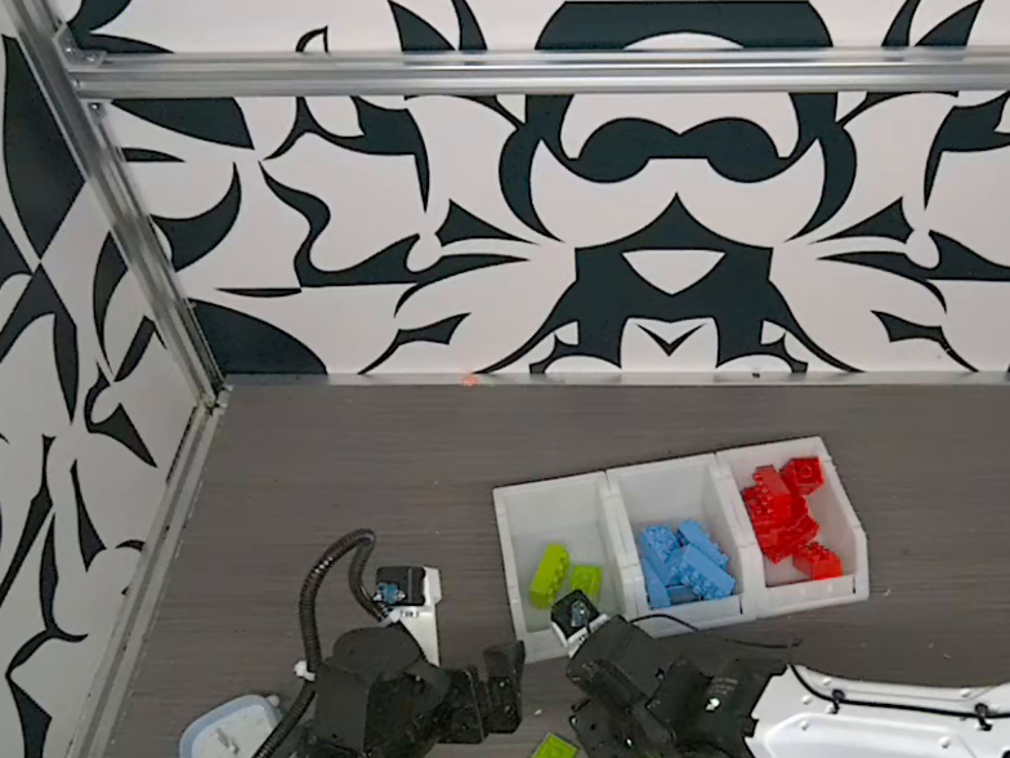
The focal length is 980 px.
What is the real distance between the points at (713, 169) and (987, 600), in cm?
55.2
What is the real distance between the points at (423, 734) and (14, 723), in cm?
46.1
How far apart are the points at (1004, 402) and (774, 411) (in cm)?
29.5
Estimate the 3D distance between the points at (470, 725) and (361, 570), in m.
0.157
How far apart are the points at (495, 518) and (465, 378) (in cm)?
31.9
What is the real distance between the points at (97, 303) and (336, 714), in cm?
64.9
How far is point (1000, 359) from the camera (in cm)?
128.6
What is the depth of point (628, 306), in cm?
119.0
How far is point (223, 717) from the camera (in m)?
0.905
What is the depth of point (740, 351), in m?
1.255
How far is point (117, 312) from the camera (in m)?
1.068
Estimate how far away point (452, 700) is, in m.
0.758
